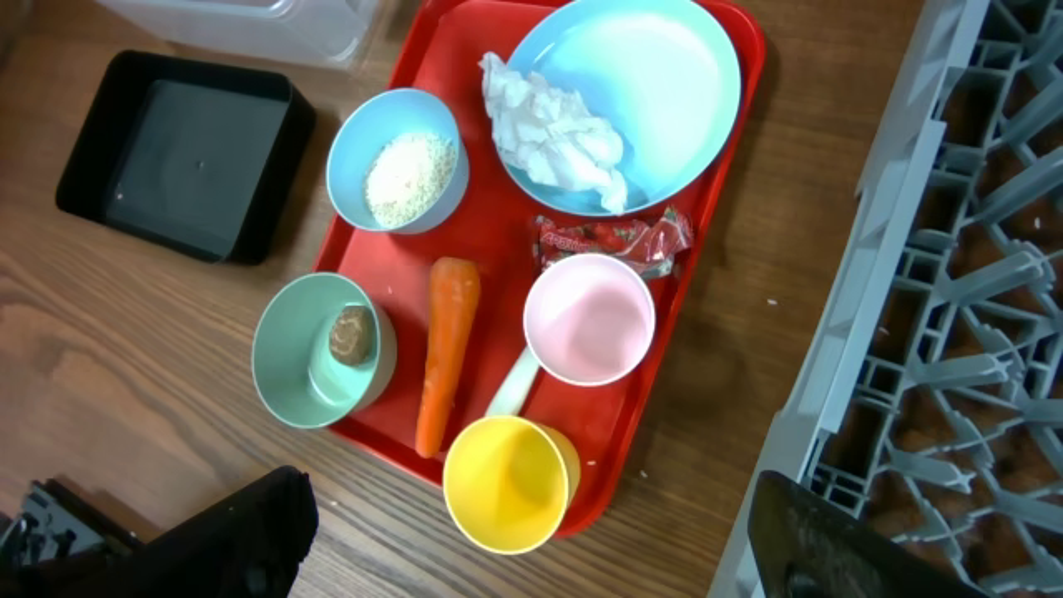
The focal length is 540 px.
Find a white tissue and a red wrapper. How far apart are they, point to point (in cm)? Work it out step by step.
White tissue: pixel (562, 143), depth ≈ 39.7 cm
Red wrapper: pixel (640, 243), depth ≈ 36.5 cm
Gap across the image ≈ 9.2 cm
Depth gap = 39.7 - 36.5 = 3.2 cm
Total distance = √(gap across the image² + depth gap²) = √(9.2² + 3.2²) = 9.7 cm
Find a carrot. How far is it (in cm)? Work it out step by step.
Location: (455, 279)
Edge pixels: (439, 449), (457, 260)
Size in the image = √((457 - 439)² + (449 - 260)²) = 190 px
True size ≈ 14.1 cm
Depth = focal length · true size / size in the image = 540 · 14.1 / 190 = 40.1 cm
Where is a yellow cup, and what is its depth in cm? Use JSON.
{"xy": [510, 467], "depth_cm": 37.5}
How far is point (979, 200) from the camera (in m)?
0.321
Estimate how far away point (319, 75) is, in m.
0.526
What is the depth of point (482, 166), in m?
0.446
